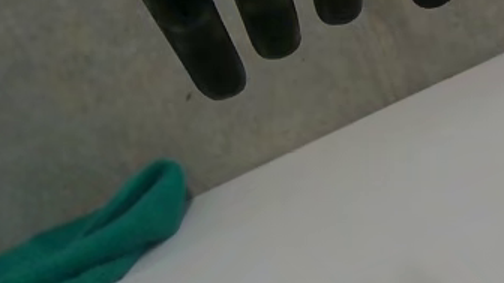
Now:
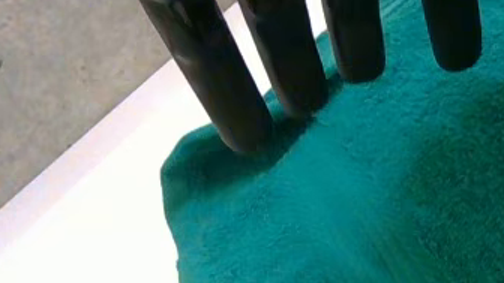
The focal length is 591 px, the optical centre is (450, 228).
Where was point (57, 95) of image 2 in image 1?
[225, 137]
